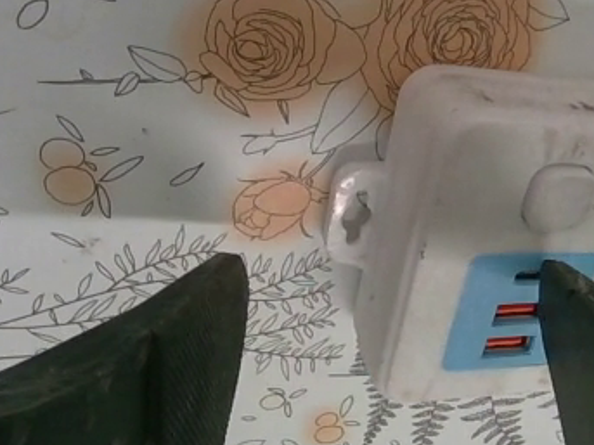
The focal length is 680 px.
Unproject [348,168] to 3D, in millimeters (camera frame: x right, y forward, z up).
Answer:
(13, 163, 13)

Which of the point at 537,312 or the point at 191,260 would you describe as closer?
the point at 537,312

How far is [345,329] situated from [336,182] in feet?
0.15

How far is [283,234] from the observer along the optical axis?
0.558 ft

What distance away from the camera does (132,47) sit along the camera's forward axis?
0.14 m

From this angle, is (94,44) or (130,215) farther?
(130,215)

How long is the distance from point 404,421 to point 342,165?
3.77 inches

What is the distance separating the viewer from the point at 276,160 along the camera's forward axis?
0.521 ft

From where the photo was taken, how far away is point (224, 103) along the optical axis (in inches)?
5.89

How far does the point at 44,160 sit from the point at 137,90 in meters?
0.03

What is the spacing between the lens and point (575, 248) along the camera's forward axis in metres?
0.15

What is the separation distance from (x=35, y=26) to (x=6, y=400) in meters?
0.09

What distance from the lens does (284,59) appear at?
0.480 feet

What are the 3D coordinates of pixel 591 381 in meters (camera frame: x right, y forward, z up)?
(0.046, 0.103, -0.025)

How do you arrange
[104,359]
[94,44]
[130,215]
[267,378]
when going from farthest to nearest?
[267,378] → [130,215] → [94,44] → [104,359]

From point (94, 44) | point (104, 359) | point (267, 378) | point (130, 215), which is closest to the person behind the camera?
point (104, 359)

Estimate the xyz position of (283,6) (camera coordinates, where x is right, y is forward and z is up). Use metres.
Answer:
(-0.003, 0.140, 0.045)

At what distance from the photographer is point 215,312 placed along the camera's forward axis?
12.8 cm

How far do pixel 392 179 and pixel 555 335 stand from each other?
0.05 m

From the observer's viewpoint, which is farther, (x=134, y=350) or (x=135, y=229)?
(x=135, y=229)

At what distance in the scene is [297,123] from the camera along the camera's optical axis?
15.5 centimetres

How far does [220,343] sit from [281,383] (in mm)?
71

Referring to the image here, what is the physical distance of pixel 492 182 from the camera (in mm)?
134
